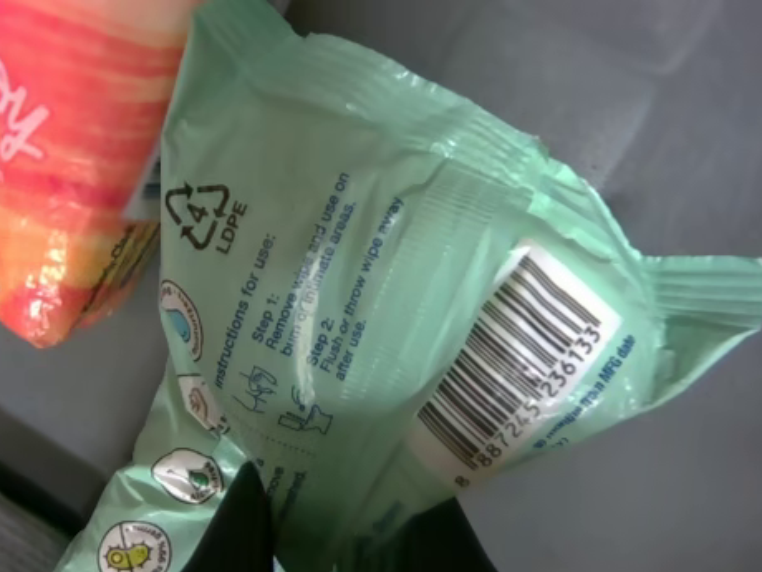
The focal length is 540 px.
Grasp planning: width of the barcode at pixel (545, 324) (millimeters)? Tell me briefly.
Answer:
The true width of the barcode at pixel (545, 324) is 14 millimetres.
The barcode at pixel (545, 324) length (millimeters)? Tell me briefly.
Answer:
The maximum extent of the barcode at pixel (545, 324) is roughly 28 millimetres.
